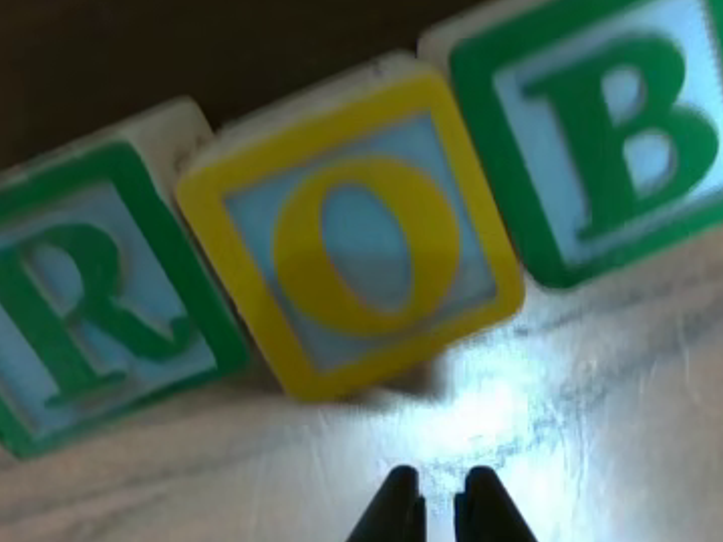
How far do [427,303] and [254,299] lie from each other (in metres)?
0.018

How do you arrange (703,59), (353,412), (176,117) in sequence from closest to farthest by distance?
(703,59), (176,117), (353,412)

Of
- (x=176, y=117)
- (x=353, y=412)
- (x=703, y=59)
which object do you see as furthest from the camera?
(x=353, y=412)

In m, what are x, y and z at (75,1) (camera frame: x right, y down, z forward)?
(-0.037, -0.035, 0.089)

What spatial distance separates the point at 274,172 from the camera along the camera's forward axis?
0.067m

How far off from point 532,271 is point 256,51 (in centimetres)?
4.9

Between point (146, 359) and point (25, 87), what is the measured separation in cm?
4.4

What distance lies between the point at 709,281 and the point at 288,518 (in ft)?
0.276

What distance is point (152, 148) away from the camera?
0.224 ft

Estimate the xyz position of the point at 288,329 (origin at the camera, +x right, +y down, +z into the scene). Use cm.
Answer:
(-0.8, 0.6, 7.2)

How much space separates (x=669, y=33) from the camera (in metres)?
0.062

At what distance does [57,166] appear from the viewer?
0.218ft

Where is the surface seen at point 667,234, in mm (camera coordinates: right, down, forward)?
(34, -4, 69)

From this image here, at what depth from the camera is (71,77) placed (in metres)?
0.092

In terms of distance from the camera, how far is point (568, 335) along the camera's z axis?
107 millimetres

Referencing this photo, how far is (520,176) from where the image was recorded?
67 millimetres

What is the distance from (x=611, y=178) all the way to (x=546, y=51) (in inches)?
0.59

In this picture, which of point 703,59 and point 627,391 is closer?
point 703,59

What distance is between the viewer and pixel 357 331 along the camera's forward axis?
0.072 m

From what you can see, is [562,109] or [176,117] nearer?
[562,109]

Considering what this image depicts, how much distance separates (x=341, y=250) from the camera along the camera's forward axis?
0.069 metres

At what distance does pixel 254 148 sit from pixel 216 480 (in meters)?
0.070

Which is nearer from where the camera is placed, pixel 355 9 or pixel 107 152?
pixel 107 152
